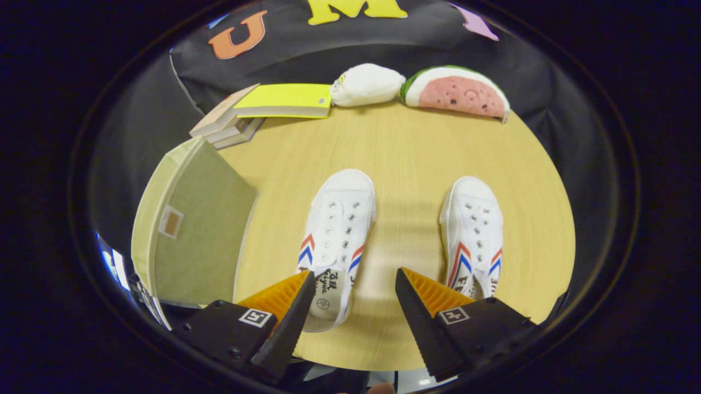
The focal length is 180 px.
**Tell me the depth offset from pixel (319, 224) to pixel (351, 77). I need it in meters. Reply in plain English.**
The depth of pixel (351, 77) minus the depth of pixel (319, 224) comes out to 0.103 m.

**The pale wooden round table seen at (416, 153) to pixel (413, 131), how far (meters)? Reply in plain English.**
As the crow flies, the pale wooden round table seen at (416, 153) to pixel (413, 131) is 0.070 m.

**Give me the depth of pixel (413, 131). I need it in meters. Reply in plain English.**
Pixel (413, 131) sits 0.303 m from the camera.

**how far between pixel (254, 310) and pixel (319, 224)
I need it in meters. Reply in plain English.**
The straight-line distance between pixel (254, 310) and pixel (319, 224) is 0.137 m.

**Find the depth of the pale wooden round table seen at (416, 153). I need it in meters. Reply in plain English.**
The distance from the camera to the pale wooden round table seen at (416, 153) comes out to 0.274 m.

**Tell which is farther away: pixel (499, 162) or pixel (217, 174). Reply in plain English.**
Given pixel (499, 162) and pixel (217, 174), the farther one from the lens is pixel (499, 162).

